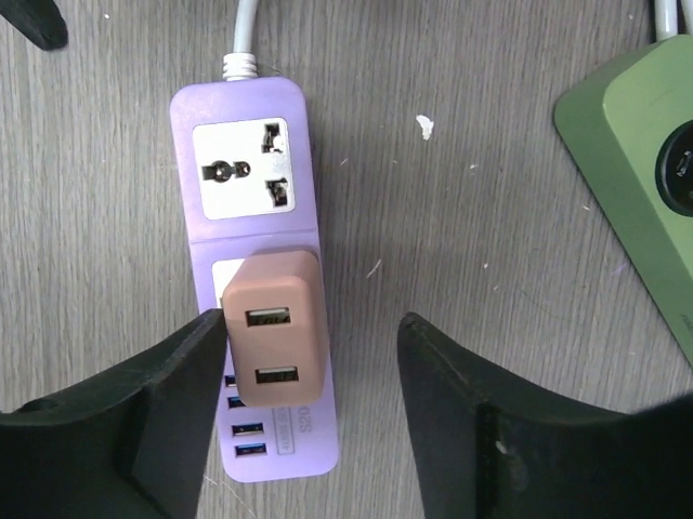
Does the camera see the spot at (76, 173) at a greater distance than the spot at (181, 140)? Yes.
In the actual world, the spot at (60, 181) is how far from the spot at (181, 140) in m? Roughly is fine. 0.07 m.
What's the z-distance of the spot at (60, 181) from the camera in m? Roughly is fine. 0.19 m.
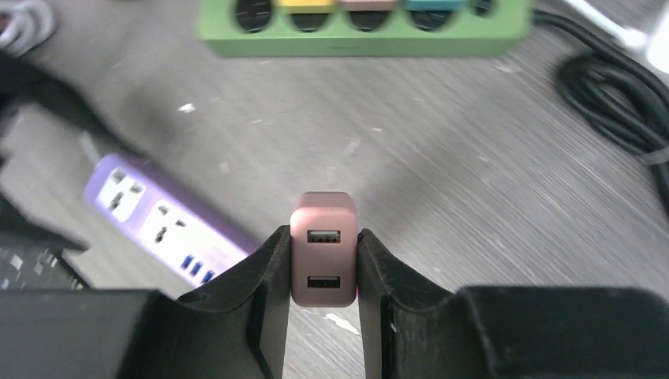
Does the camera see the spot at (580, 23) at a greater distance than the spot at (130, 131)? No.
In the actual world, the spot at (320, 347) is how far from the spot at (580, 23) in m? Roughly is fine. 0.33 m.
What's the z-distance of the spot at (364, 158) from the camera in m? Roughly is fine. 0.28 m.
